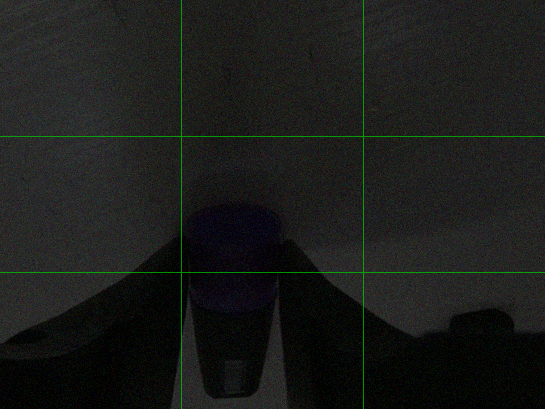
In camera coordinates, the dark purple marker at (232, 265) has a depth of 13.0 cm.
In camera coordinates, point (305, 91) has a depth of 11.4 cm.
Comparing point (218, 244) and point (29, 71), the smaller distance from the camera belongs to point (29, 71).
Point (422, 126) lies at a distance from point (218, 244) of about 6.1 cm.
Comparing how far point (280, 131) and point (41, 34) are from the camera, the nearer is point (41, 34).
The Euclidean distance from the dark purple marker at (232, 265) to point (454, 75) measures 7.3 cm.
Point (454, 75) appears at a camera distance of 11.5 cm.
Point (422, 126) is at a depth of 12.5 cm.
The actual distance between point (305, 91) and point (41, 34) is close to 5.9 cm.
